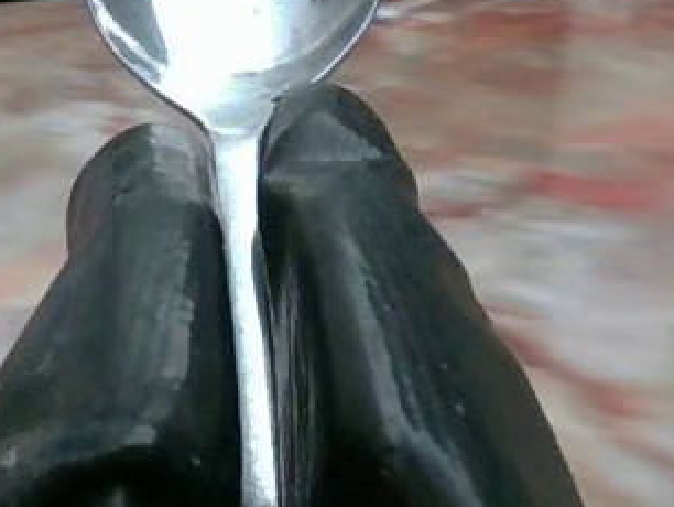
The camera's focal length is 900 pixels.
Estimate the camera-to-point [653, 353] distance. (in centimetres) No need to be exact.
Estimated at 32 centimetres.
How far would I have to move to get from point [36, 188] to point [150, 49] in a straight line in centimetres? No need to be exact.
approx 37 centimetres
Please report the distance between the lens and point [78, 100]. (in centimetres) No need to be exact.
The depth is 60 centimetres.
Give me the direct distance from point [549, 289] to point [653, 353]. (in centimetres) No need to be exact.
Just about 5 centimetres.
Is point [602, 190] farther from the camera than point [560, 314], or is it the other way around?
It's point [602, 190].
